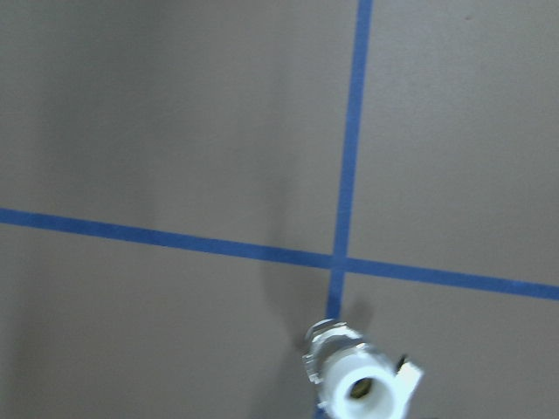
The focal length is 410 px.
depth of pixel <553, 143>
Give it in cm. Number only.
30.1
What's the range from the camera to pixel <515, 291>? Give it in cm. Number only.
29.7
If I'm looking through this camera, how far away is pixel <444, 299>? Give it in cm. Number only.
29.4
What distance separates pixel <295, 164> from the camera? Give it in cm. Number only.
29.2
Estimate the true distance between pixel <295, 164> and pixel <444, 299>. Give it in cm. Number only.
14.6
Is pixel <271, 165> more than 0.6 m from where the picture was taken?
no
